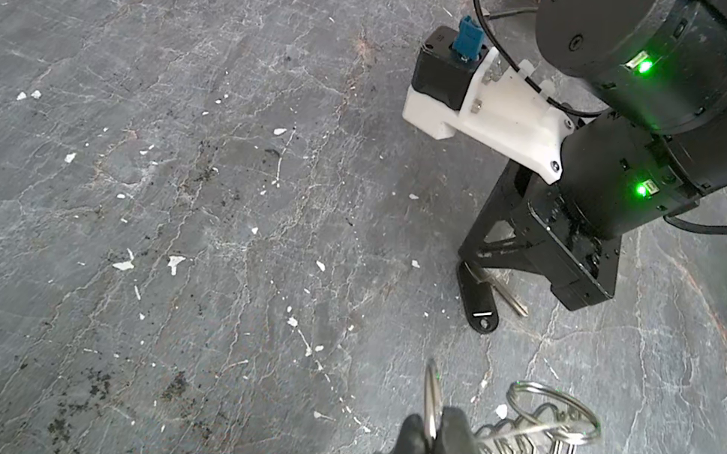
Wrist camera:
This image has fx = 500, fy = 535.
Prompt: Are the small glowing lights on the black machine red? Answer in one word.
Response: No

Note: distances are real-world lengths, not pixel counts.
Prompt: Distance of the spot at pixel (395, 382) relative to the spot at pixel (118, 408)?
Response: 0.135 m

Prompt: how far apart the spot at pixel (579, 220) and the spot at (482, 311)
Response: 0.099 m

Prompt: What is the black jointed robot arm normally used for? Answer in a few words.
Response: Gripping and moving objects

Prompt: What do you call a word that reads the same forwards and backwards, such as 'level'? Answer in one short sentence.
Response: It is called a palindrome.

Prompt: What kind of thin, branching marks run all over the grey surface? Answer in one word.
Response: Cracks

